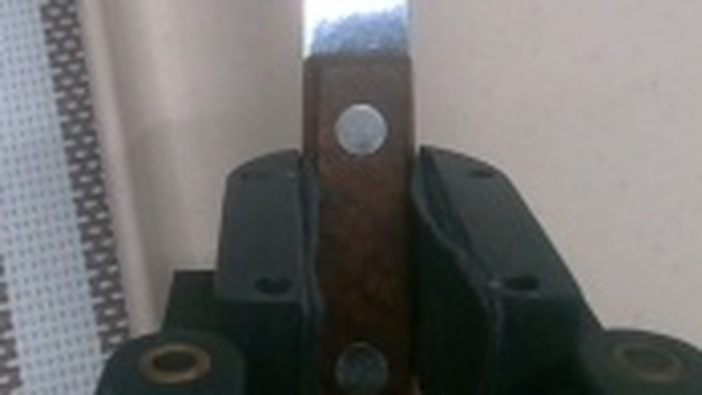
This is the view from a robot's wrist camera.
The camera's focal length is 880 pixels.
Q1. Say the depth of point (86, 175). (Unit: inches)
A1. Looks like 4.9in.

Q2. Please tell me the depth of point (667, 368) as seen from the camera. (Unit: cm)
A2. Its depth is about 7.3cm.

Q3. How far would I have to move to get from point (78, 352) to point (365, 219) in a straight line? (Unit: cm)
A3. 5.0cm

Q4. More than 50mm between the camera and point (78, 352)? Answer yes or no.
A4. yes

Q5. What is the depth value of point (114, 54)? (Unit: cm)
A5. 12.0cm from the camera.

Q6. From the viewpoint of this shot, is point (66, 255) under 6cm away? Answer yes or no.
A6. no

